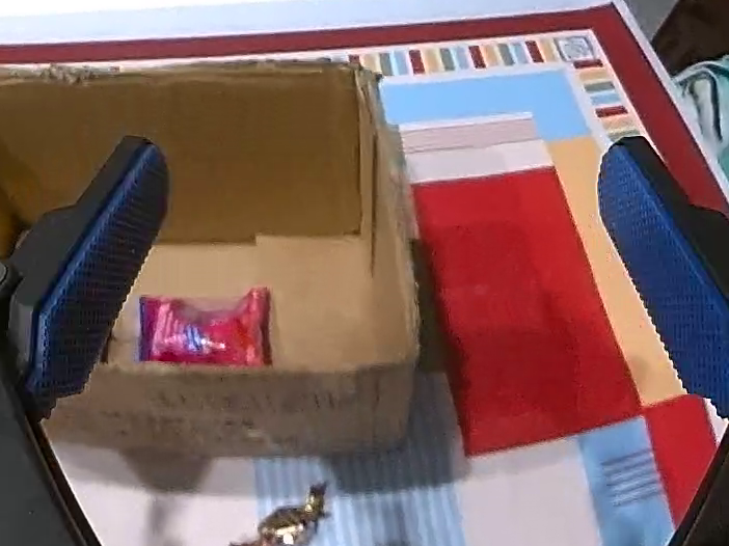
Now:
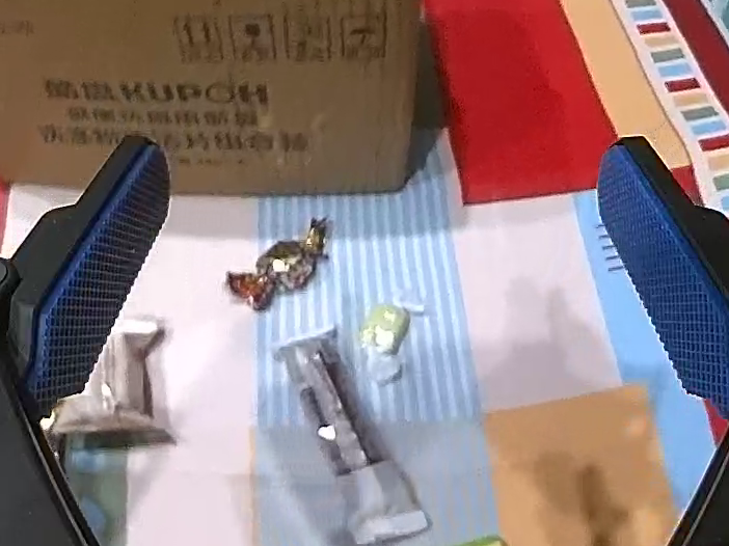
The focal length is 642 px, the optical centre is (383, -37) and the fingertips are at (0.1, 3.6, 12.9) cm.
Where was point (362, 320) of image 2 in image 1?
out of view
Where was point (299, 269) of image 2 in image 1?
[301, 534]
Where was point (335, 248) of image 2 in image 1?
[336, 506]
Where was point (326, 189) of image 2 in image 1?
[323, 453]
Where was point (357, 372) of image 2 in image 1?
out of view
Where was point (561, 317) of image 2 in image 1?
out of view
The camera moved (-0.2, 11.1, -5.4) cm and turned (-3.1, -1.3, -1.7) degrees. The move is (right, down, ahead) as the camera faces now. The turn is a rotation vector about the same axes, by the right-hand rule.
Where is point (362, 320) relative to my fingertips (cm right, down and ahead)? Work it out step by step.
Match in image 1: out of view, so can't triangulate
Estimated depth ~ 26.9 cm
Right of the camera ~ -1.0 cm
Down from the camera ~ 16.8 cm
From the fingertips = (right, down, depth) - fingertips = (-1.0, 16.8, 26.9) - (0.1, 3.6, 12.9) = (-1.1, 13.2, 14.0) cm
Between the fingers? no
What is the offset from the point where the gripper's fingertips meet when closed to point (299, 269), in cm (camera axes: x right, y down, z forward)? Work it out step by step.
Match in image 1: (301, 534)
Lens distortion: too large to triangulate
Estimated depth ~ 27.8 cm
Right of the camera ~ -4.0 cm
Down from the camera ~ 14.5 cm
From the fingertips = (right, down, depth) - fingertips = (-4.0, 14.5, 27.8) - (0.1, 3.6, 12.9) = (-4.1, 10.9, 14.9) cm
Between the fingers? no
